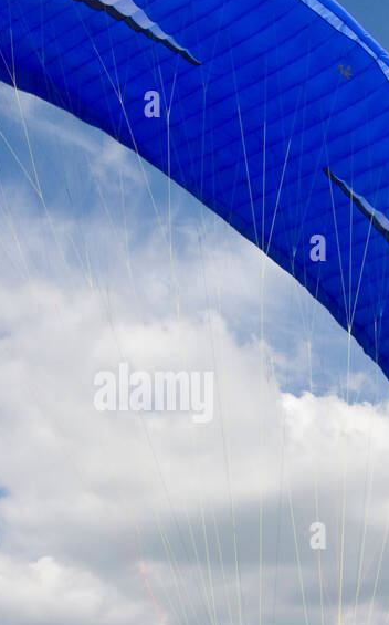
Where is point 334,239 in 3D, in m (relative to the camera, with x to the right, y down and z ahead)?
(1.81, -0.92, 13.66)

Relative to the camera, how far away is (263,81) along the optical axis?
509 inches

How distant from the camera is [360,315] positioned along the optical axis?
14275 millimetres

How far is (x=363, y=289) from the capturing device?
13.9m

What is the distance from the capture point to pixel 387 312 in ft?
45.9

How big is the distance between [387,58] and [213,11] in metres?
2.12

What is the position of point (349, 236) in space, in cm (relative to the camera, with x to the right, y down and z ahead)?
(200, -96, 1354)

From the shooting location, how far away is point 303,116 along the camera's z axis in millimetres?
13013

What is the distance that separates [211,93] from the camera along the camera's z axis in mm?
13200

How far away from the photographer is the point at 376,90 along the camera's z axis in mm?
12666

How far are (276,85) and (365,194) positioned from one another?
1.71 metres

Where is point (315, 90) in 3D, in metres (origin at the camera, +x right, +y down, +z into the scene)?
(1.44, -2.62, 12.79)

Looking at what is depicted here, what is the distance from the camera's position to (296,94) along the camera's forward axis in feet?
42.2

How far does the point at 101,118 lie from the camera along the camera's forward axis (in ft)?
44.9

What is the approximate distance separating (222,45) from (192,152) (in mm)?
1516

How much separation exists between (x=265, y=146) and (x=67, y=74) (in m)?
2.66

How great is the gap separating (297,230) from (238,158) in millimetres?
1213

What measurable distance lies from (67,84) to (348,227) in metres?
4.01
